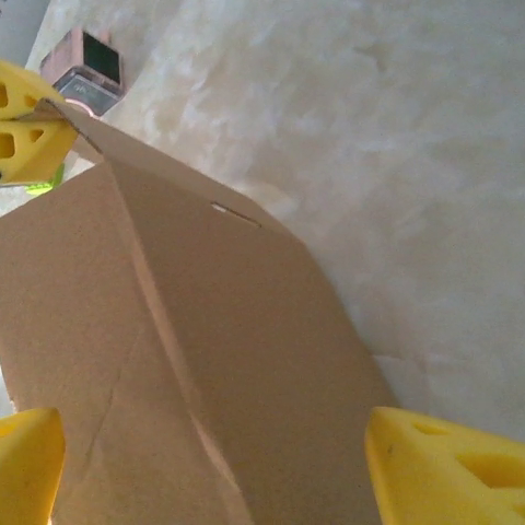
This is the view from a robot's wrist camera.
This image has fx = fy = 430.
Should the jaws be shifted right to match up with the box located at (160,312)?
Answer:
nope
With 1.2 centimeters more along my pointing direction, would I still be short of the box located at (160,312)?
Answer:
yep
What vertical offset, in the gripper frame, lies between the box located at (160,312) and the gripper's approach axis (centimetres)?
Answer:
1.5 centimeters up
